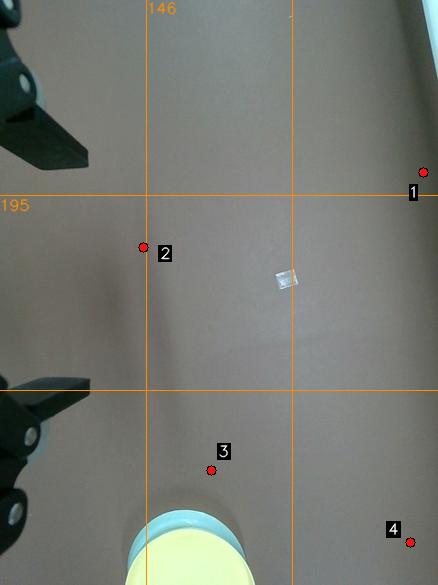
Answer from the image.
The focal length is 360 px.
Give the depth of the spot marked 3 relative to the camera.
52.8 centimetres.

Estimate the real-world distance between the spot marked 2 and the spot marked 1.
44.7 centimetres.

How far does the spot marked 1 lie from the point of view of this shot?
53.7 centimetres.

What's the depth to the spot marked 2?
55.6 centimetres.

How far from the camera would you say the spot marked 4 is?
50.2 centimetres.

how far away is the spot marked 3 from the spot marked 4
30.0 centimetres.

